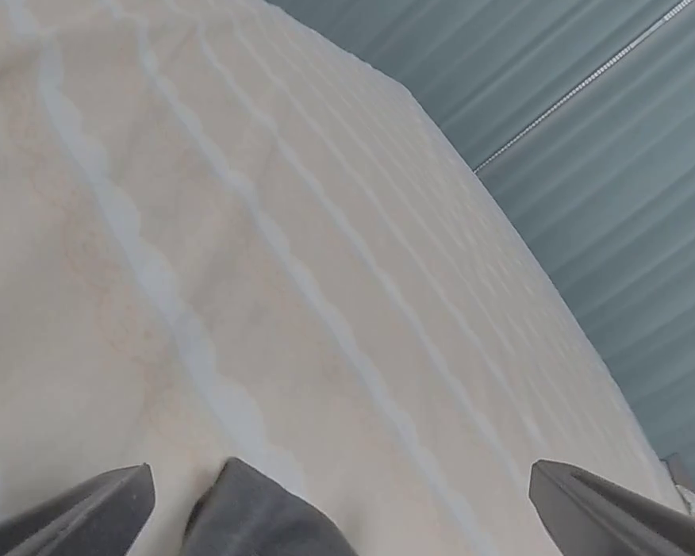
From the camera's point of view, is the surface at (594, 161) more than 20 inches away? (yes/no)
Yes

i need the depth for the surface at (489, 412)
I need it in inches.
About 10.6 inches

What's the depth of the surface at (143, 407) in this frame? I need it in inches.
About 4.1 inches

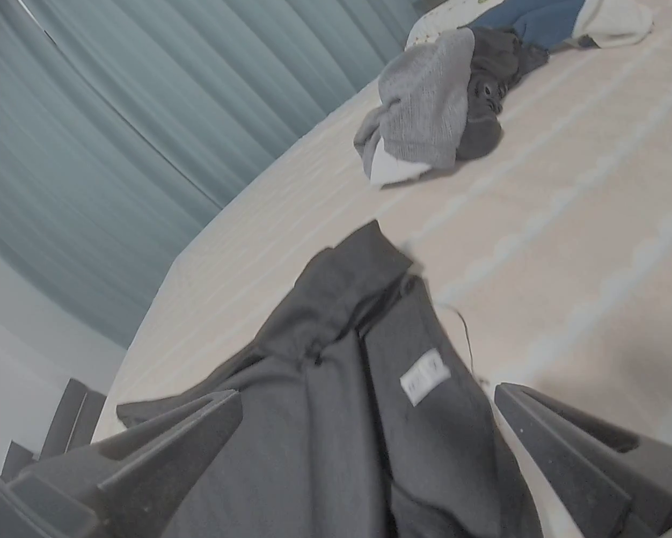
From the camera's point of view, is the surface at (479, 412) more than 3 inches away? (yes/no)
Yes

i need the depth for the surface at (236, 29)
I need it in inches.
About 40.0 inches

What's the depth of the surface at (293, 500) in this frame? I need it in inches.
About 6.4 inches

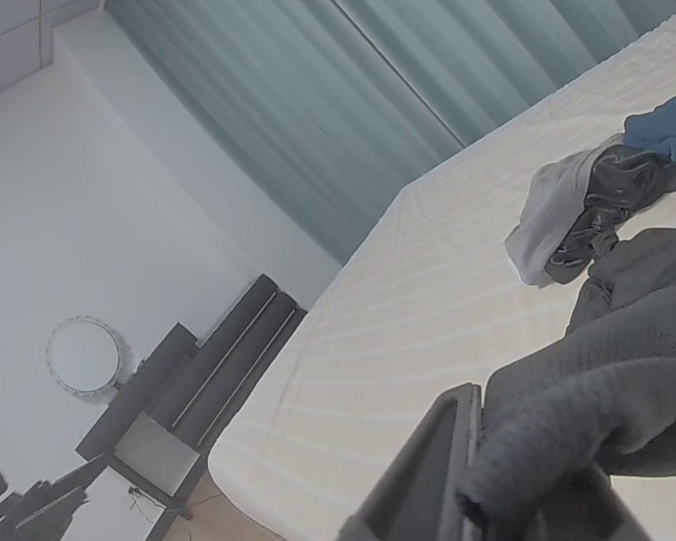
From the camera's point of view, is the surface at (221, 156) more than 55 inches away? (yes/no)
Yes

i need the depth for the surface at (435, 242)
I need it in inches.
About 43.4 inches

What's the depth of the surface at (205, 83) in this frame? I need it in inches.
About 106.1 inches

